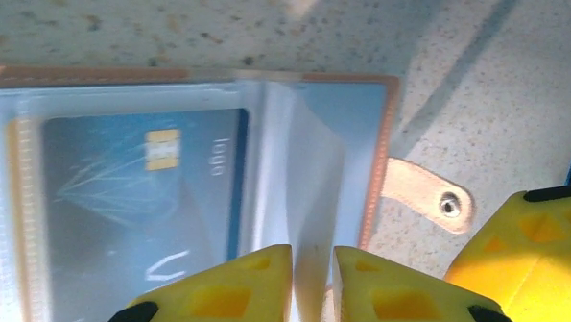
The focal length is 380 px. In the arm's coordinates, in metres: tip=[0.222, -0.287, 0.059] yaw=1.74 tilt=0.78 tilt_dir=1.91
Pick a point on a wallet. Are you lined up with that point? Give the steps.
Wallet: pixel (146, 176)
Where the gripper would land if it went straight down: (231, 207)
Offset right in the picture ≈ -0.024 m
Offset up in the picture ≈ 0.019 m
Picture right, in the arm's axes = (cos(yaw), sin(yaw)) = (cos(1.74), sin(1.74)) = (-0.168, 0.986)
Picture up, in the arm's axes = (-sin(yaw), cos(yaw)) = (-0.986, -0.168)
Move = offset right · picture right + offset up · picture up = -0.024 · (-0.168, 0.986) + 0.019 · (-0.986, -0.168) = (-0.015, -0.027) m
New position = tip + move = (0.222, -0.287) + (-0.015, -0.027) = (0.207, -0.314) m
Distance to move = √((-0.015)² + (-0.027)²) = 0.031 m
Lined up (within 0.02 m)? 0.031 ≥ 0.02, so no
